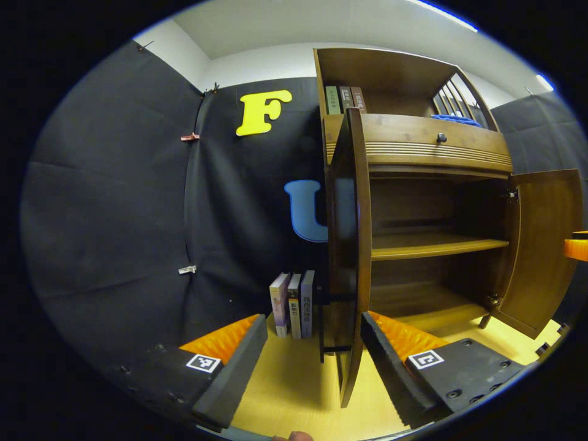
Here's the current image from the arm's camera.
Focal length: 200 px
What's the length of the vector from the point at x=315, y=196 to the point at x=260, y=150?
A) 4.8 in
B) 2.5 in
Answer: A
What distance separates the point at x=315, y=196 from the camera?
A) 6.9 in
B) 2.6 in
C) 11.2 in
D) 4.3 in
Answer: C
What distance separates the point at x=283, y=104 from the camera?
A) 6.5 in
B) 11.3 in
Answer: B
